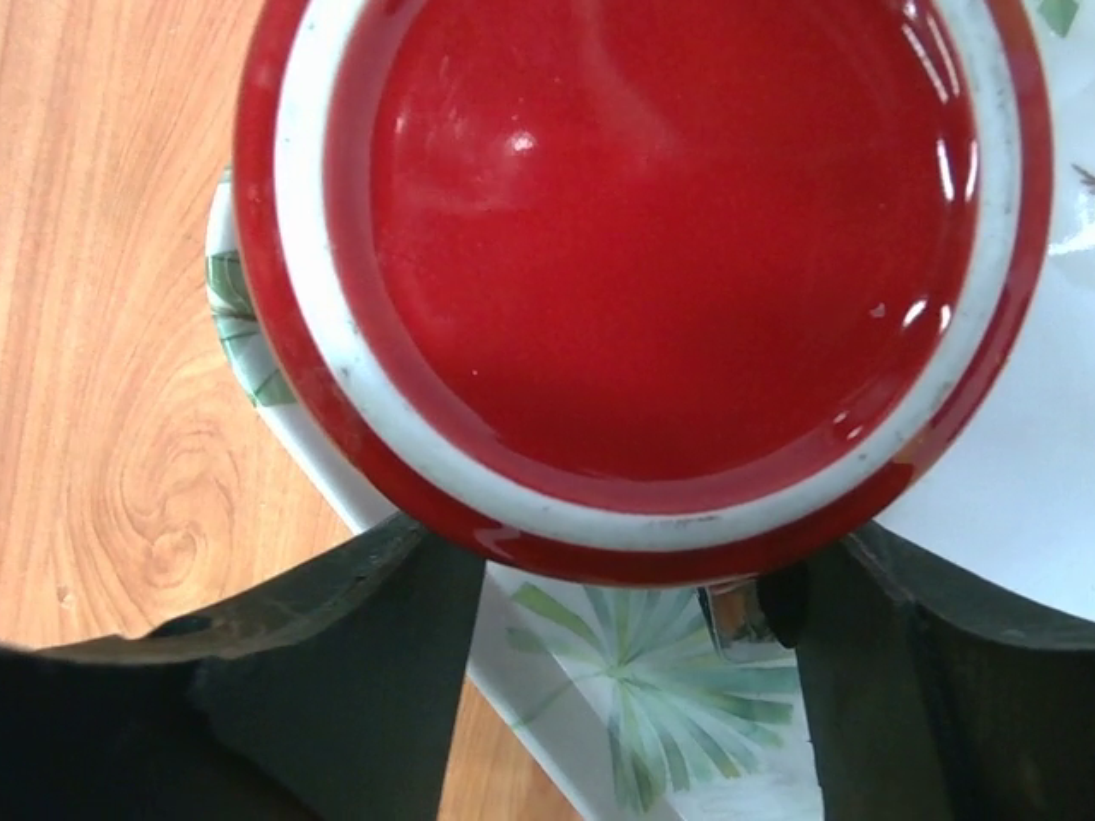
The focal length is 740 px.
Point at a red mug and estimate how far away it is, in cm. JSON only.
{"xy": [644, 230], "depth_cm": 8.3}
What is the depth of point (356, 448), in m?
0.082
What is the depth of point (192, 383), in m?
0.157
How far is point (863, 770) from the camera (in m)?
0.095
